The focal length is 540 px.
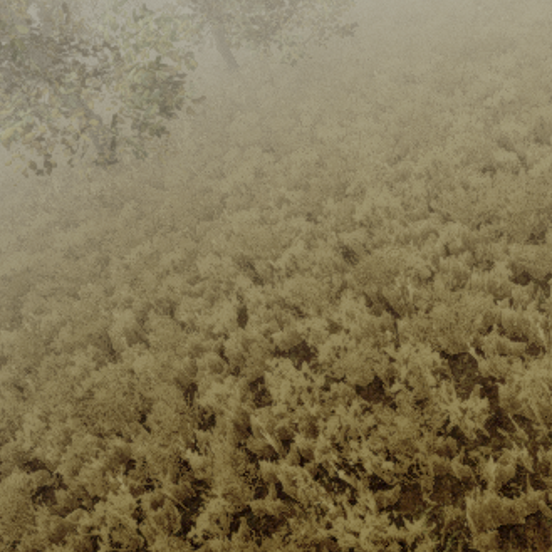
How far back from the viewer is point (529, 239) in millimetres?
6292

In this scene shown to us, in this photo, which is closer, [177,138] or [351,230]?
[351,230]

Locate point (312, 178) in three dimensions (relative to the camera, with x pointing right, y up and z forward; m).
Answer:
(0.67, 1.72, 9.19)

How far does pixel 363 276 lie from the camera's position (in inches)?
260

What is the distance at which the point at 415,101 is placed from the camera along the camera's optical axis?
10.2 m

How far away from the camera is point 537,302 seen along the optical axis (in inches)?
205

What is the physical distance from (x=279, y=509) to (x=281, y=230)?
4396 mm

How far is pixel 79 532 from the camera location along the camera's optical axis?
5382mm

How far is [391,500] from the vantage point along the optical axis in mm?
4510

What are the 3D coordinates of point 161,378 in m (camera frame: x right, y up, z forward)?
(-1.24, -1.11, 6.26)

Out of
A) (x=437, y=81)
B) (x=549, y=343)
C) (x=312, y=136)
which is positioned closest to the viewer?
(x=549, y=343)

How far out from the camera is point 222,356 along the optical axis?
7002 mm

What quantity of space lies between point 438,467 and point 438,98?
25.0ft

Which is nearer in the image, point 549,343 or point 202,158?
point 549,343

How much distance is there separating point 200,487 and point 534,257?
4.13 m

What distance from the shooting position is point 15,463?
6.81 meters

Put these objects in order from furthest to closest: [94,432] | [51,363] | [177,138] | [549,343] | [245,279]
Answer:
[177,138], [51,363], [245,279], [94,432], [549,343]

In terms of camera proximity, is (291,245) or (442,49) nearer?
(291,245)

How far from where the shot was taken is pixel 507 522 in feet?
13.2

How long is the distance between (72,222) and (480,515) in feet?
36.5

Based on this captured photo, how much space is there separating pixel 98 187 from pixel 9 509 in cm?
908

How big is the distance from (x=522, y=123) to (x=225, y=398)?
5.73 metres

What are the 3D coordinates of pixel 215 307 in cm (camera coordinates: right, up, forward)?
(-78, -40, 736)
